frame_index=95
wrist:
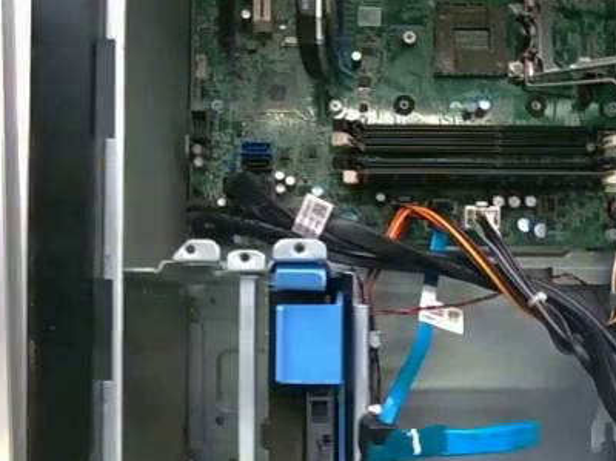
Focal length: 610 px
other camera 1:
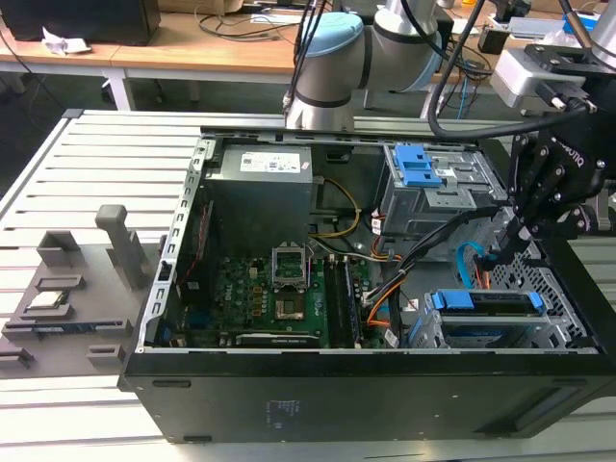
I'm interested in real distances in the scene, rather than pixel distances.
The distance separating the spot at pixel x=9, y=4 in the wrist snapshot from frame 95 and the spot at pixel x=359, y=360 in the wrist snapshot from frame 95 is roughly 32.6 cm.
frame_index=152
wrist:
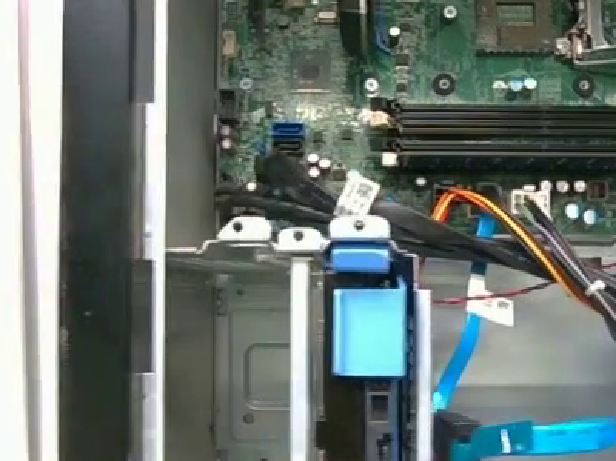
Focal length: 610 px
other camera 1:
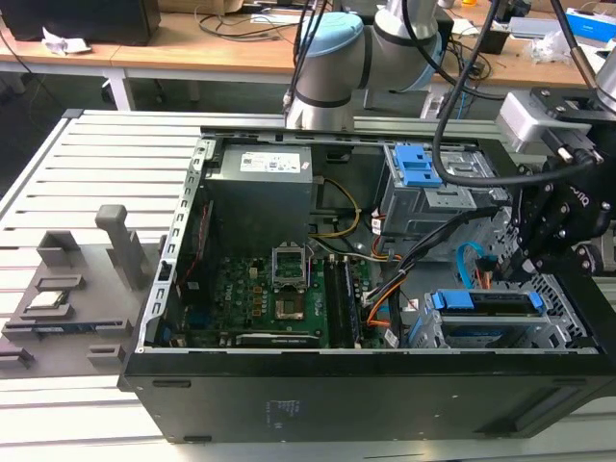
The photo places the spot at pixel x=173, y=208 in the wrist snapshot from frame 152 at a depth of 25.1 cm.
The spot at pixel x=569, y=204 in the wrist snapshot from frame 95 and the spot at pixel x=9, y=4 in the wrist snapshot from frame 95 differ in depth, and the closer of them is the spot at pixel x=569, y=204 in the wrist snapshot from frame 95.
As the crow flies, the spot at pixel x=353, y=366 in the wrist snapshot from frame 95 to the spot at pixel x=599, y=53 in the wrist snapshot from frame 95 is 24.7 cm.
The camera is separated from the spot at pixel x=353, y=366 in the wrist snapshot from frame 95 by 20.9 cm.
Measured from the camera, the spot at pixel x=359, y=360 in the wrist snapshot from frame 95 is 20.9 cm away.
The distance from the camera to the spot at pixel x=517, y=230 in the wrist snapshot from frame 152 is 26.6 cm.
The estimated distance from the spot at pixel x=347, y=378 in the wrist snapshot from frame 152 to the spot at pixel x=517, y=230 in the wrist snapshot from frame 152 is 12.6 cm.
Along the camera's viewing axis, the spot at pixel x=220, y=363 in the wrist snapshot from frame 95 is 35.8 cm out.
